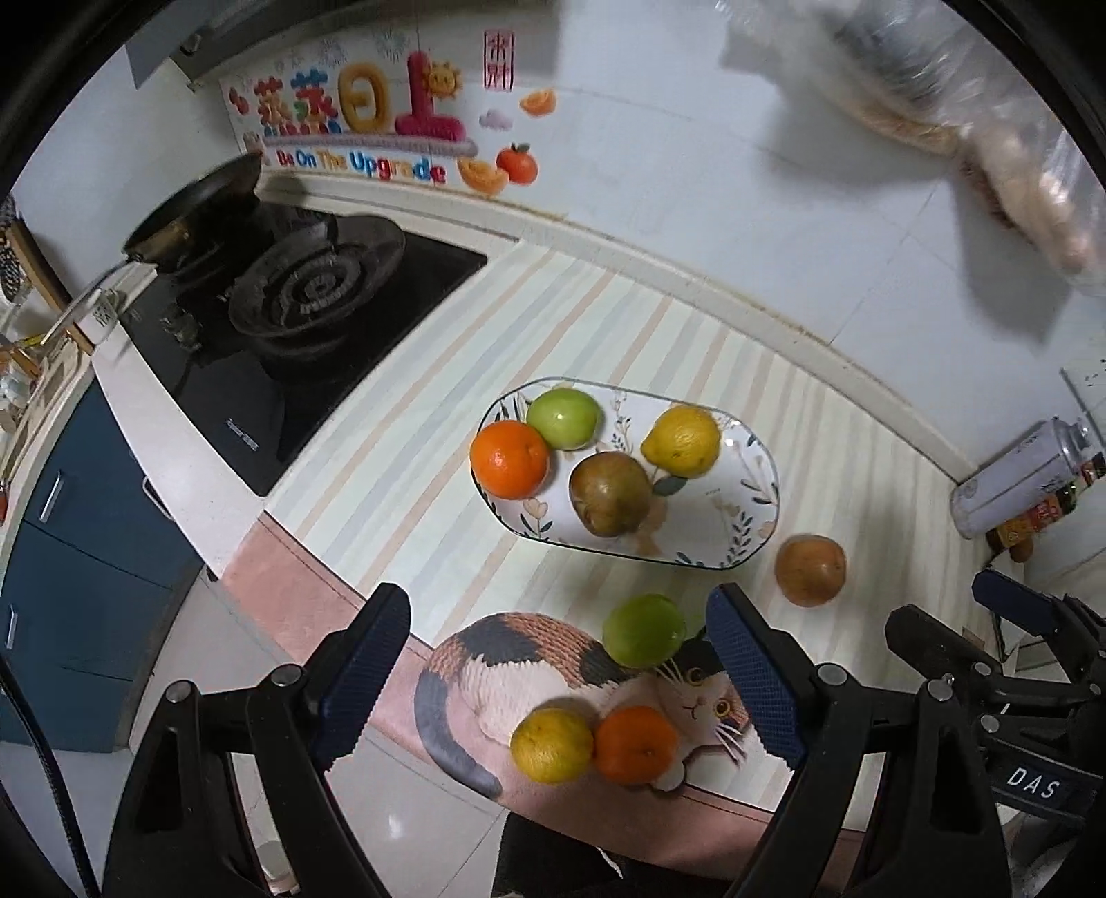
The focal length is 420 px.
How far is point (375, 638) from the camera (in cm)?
8.8
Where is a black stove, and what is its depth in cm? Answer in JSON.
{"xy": [263, 329], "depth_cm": 39.2}
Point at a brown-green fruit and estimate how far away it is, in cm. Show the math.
Location: (608, 484)
Opposite edges: (599, 453), (623, 533)
Apparent span = √((623 − 599)² + (533 − 453)²) = 84 px
Real span ≈ 6.2 cm
Distance = focal length × real span ÷ apparent span = 420 × 6.2 ÷ 84 = 31.0 cm
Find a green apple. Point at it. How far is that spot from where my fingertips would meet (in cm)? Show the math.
Where the fingertips would meet: at (554, 579), depth ≈ 13.1 cm
Green apple: at (566, 416), depth ≈ 34.0 cm
Forward = object depth − fingertip depth = 34.0 − 13.1 = 20.9 cm
Right of the fingertips ≈ 0.9 cm
Down from the fingertips ≈ -7.8 cm
Straight-line distance = √(forward² + right² + down²) = √(20.9² + 0.9² + (-7.8)²) = 22.3 cm
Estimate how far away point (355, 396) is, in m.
0.401
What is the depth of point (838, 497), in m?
0.385
